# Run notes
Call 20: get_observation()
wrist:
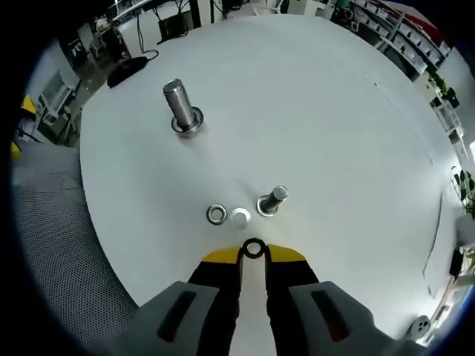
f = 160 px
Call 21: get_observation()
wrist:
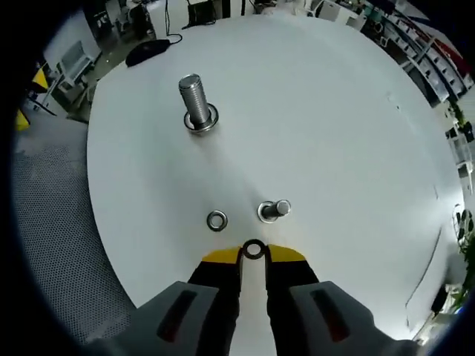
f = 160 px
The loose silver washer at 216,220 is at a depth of 14.2 centimeters.
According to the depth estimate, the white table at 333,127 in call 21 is 17.6 centimeters from the camera.
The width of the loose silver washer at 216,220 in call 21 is 2.0 centimeters.
